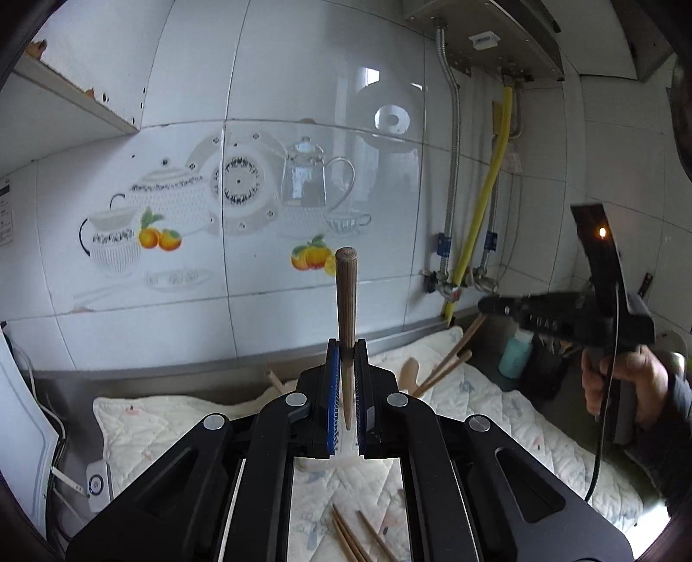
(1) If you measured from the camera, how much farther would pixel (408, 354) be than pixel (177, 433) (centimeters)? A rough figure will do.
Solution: 19 cm.
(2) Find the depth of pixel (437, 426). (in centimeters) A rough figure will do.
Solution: 7 cm.
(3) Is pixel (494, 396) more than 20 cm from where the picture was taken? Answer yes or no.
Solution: Yes.
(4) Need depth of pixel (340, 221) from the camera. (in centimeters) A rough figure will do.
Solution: 41 cm.
